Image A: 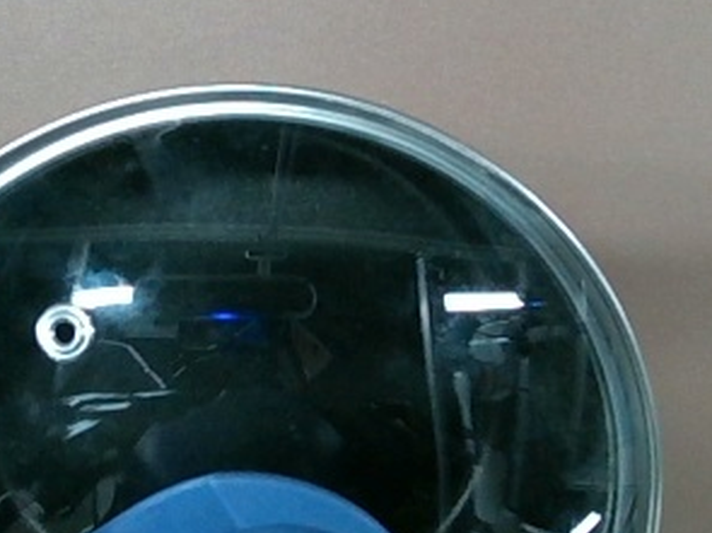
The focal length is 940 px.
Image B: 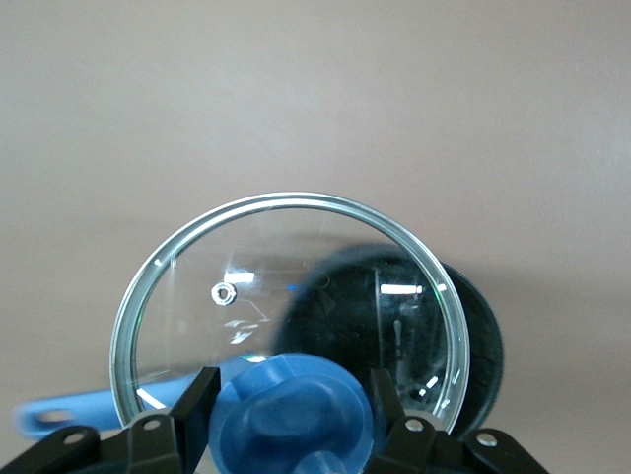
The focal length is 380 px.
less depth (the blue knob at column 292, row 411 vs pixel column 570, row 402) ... The blue knob at column 292, row 411.
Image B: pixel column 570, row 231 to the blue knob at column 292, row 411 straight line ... 325 mm.
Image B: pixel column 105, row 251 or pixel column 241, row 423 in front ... Pixel column 241, row 423.
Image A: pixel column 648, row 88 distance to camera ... 269 mm.
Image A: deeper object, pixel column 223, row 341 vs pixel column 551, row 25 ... Pixel column 551, row 25.
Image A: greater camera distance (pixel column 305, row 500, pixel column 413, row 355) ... Pixel column 413, row 355.
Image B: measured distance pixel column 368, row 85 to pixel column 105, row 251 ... 279 mm.
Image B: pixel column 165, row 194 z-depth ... 342 mm.
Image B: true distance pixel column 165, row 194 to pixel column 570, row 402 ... 433 mm.
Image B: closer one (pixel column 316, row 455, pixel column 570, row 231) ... Pixel column 316, row 455.
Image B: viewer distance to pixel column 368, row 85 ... 329 mm.
